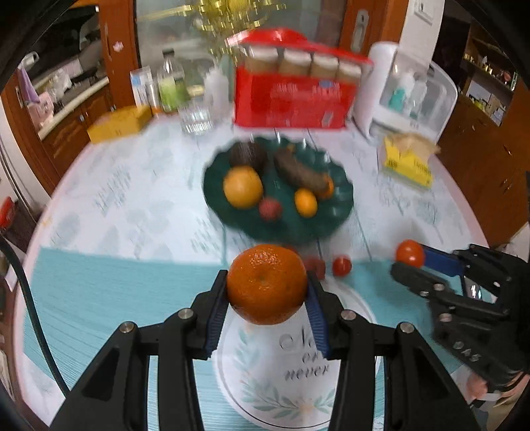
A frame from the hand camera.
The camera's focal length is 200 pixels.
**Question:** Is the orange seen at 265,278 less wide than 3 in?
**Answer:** Yes

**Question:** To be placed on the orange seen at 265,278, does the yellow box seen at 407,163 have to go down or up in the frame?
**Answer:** Down

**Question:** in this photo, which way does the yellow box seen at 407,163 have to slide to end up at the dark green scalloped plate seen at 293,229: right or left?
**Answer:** Left

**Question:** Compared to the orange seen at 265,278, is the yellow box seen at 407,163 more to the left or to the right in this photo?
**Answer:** Right

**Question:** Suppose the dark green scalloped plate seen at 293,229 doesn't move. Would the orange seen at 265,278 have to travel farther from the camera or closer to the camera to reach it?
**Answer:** Farther

